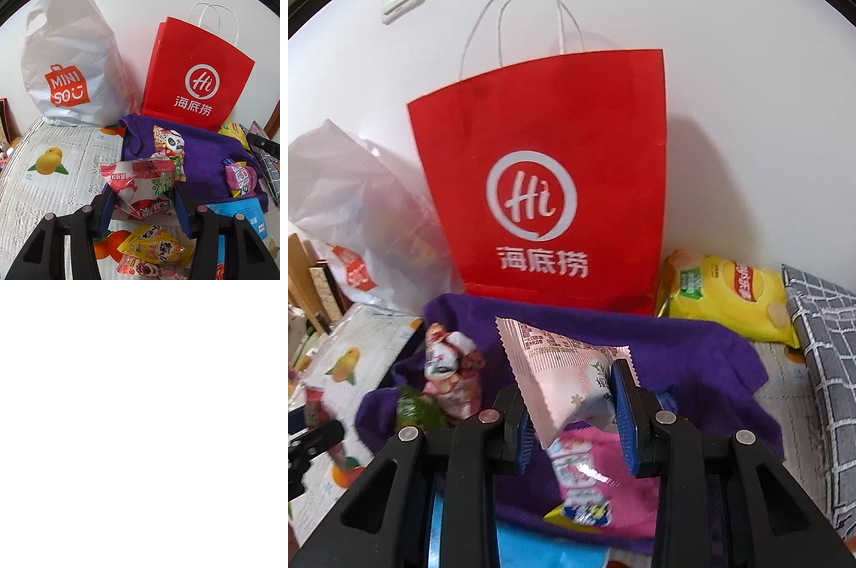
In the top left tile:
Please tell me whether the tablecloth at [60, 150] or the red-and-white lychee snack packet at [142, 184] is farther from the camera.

tablecloth

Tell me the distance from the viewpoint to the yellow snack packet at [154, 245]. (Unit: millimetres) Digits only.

107

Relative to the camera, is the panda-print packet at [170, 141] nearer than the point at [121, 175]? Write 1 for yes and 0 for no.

0

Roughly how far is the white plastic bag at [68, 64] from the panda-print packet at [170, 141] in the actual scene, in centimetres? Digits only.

21.8

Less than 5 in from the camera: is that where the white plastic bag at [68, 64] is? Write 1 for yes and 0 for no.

0

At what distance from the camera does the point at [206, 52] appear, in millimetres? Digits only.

201

